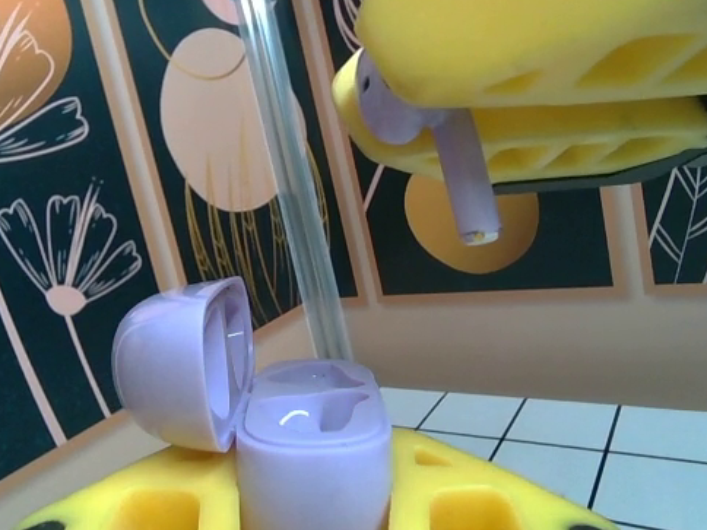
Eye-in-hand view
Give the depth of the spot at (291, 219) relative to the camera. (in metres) roughly 0.872 m
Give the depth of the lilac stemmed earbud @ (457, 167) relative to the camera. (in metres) roughly 0.082 m
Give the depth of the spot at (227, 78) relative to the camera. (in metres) roughly 0.783 m
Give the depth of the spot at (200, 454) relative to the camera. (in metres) roughly 0.076 m
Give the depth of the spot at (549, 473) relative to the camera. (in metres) roughly 0.555 m
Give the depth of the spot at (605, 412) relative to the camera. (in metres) roughly 0.640 m
